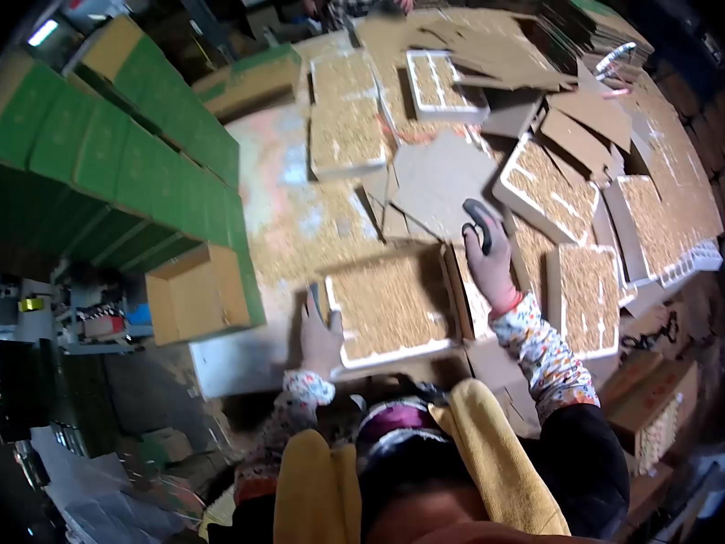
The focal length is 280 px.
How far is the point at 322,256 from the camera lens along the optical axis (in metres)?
0.671

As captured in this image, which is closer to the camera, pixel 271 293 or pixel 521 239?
pixel 521 239

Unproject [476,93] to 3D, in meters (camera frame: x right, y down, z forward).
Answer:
(0.282, -0.446, 0.548)

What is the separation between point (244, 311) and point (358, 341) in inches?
10.42

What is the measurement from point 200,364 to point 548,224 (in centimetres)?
98.1

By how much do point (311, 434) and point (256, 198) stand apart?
24.93 inches

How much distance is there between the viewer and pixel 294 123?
2.423 ft

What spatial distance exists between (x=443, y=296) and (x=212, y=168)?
619 millimetres

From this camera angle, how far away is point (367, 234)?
666 millimetres

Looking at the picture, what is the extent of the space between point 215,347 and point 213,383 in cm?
10.5

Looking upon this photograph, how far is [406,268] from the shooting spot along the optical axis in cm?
52.8

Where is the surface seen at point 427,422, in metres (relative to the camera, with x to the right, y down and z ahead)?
(0.080, 0.185, 0.301)

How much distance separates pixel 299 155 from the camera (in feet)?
2.379

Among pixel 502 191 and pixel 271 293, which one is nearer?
pixel 502 191

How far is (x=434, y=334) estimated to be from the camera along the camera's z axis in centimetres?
51.2

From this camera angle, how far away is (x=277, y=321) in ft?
2.189

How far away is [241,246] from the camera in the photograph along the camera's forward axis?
0.661 metres

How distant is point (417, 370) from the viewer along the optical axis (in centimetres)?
65.7

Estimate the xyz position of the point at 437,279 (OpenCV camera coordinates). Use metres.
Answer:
(0.147, 0.014, 0.533)

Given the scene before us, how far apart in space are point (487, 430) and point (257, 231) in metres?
0.682
